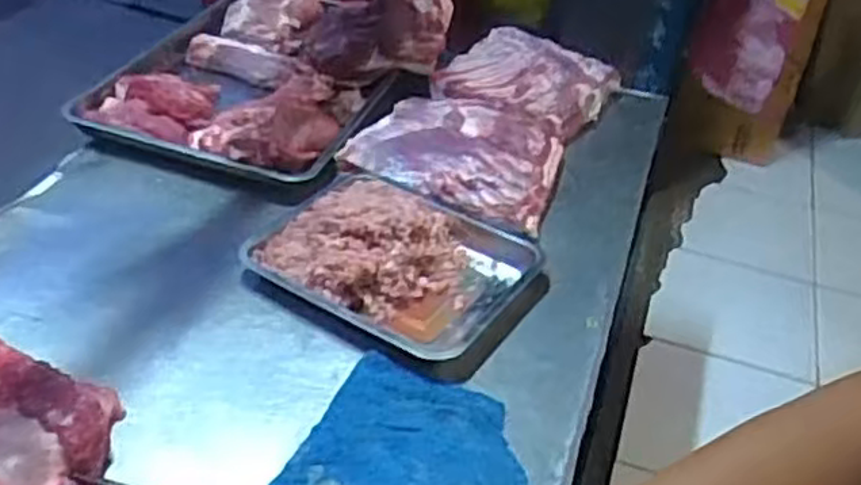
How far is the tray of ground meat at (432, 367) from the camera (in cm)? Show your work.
Endpoints: (270, 223), (518, 326)
Physical span ≈ 32.5 cm
Span in the image = √((518 - 270)² + (326 - 223)²) = 269 px
Focal length ≈ 870 px
Depth = focal length · physical span / span in the image = 870 · 32.5 / 269 = 105.1 cm
